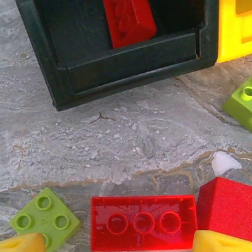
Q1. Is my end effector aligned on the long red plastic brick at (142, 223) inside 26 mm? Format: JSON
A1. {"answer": false}

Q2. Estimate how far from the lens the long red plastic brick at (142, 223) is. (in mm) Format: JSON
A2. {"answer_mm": 154}

